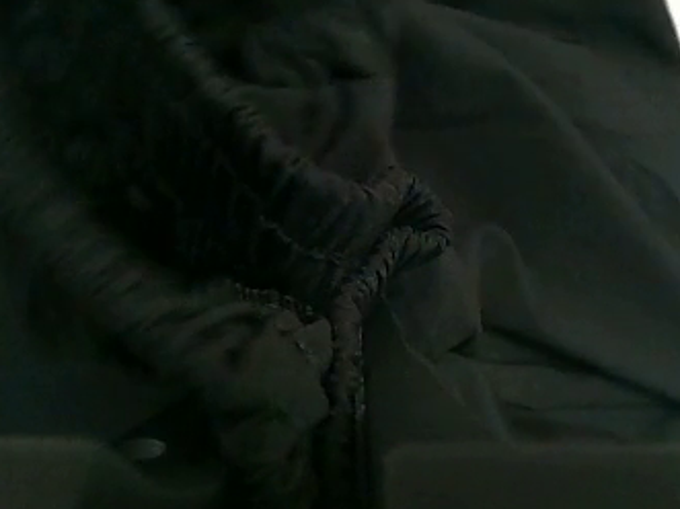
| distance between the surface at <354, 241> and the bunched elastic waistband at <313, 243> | 0.3 in |
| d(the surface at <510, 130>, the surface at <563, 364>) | 2.9 in |
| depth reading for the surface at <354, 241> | 5.2 in |
